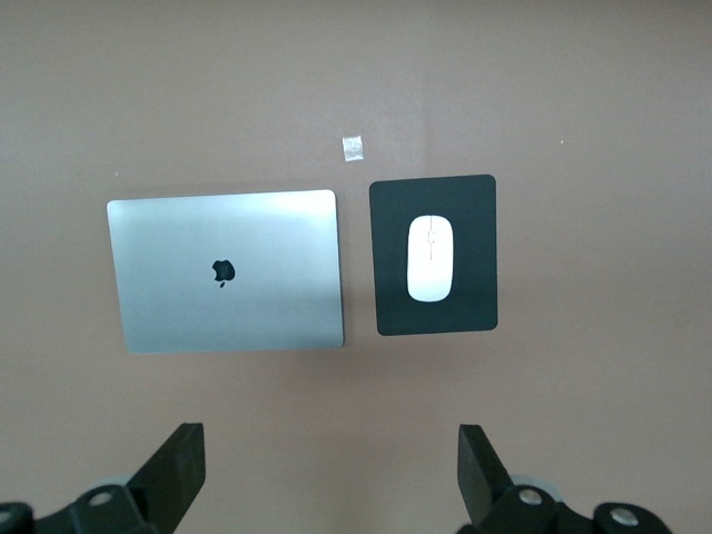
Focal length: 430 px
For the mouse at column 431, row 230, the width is 0.059m.
